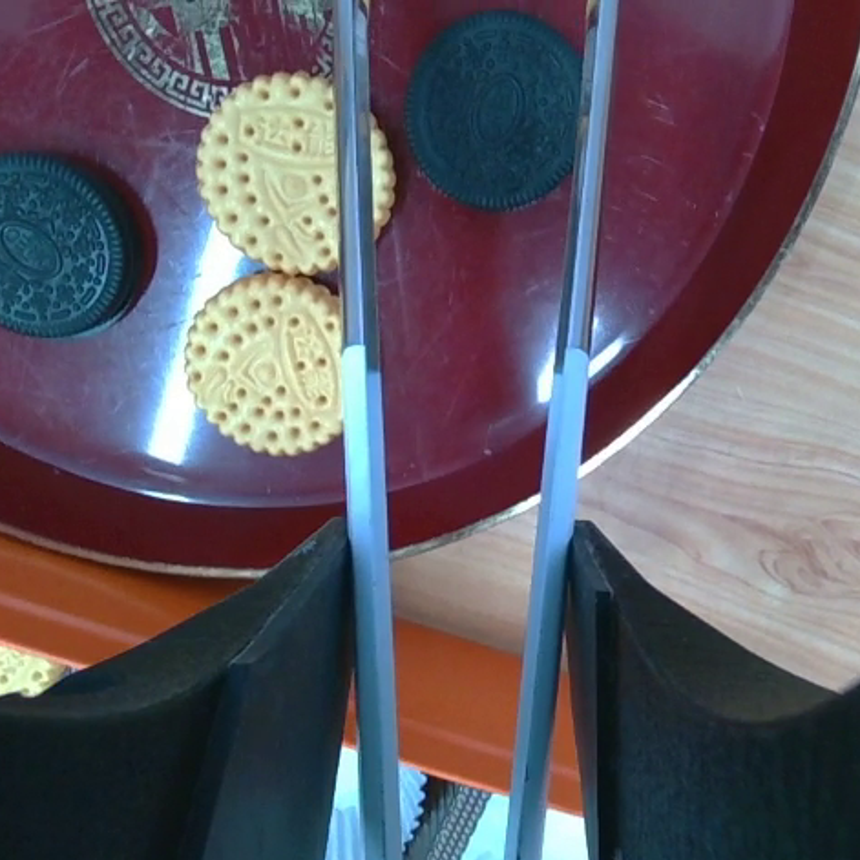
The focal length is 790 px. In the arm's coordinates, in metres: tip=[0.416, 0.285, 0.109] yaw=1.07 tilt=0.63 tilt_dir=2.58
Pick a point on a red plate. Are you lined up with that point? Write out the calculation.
Red plate: pixel (48, 433)
Where the gripper would land if it went straight down: (462, 437)
Offset right in the image ≈ -0.117 m
Offset up in the image ≈ 0.002 m
Image right, in the arm's axes = (cos(yaw), sin(yaw)) = (cos(1.07), sin(1.07)) = (0.480, 0.877)
Image up, in the arm's axes = (-sin(yaw), cos(yaw)) = (-0.877, 0.480)
Move = offset right × image right + offset up × image up = -0.117 × (0.480, 0.877) + 0.002 × (-0.877, 0.480) = (-0.058, -0.102) m
Goal = tip + move = (0.416, 0.285) + (-0.058, -0.102) = (0.358, 0.183) m
Distance to move = √((-0.058)² + (-0.102)²) = 0.117 m
Lined up (within 0.02 m)? 0.117 ≥ 0.02, so no
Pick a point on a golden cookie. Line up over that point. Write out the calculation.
Golden cookie: pixel (267, 137)
Where the gripper would land if it went straight down: (462, 437)
Offset right in the image ≈ -0.046 m
Offset up in the image ≈ 0.078 m
Image right, in the arm's axes = (cos(yaw), sin(yaw)) = (cos(1.07), sin(1.07)) = (0.480, 0.877)
Image up, in the arm's axes = (-sin(yaw), cos(yaw)) = (-0.877, 0.480)
Move = offset right × image right + offset up × image up = -0.046 × (0.480, 0.877) + 0.078 × (-0.877, 0.480) = (-0.090, -0.003) m
Goal = tip + move = (0.416, 0.285) + (-0.090, -0.003) = (0.326, 0.282) m
Distance to move = √((-0.090)² + (-0.003)²) = 0.090 m
Already lined up (within 0.02 m)? 0.090 ≥ 0.02, so no
